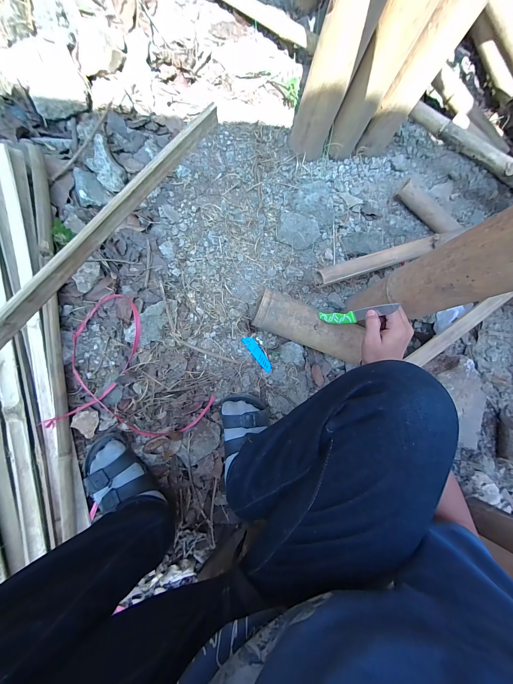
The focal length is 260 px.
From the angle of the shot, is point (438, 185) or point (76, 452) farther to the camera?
point (438, 185)

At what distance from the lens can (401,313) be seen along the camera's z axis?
41.7 centimetres

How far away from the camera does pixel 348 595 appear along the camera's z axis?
26.4 centimetres

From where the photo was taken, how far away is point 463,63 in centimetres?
82.8

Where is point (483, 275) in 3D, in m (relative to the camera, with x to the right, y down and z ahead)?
(0.295, -0.087, 0.333)

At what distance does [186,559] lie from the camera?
0.56 m

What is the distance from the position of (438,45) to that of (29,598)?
1.02m

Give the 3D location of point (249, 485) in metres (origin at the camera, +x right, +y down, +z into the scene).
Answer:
(-0.013, 0.249, 0.447)

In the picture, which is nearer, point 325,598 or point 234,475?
point 325,598

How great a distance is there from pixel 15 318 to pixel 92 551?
1.101 feet

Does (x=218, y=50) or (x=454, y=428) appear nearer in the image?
(x=454, y=428)

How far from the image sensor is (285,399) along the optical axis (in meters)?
0.62

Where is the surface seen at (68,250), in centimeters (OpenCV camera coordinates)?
(-16.5, -8.0, 22.6)

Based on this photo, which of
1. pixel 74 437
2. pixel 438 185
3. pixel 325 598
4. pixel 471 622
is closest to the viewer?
pixel 471 622

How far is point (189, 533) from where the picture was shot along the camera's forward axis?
0.56 meters

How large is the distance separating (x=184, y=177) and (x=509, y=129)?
3.255ft

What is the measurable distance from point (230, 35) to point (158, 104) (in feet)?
0.95

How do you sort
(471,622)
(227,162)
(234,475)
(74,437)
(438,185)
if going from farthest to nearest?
1. (438,185)
2. (227,162)
3. (74,437)
4. (234,475)
5. (471,622)

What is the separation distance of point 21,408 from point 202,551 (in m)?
0.47

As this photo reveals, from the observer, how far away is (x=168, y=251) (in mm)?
620

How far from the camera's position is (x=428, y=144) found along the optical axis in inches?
30.33

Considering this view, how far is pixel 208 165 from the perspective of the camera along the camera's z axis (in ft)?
2.13

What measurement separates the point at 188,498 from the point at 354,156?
0.95 m
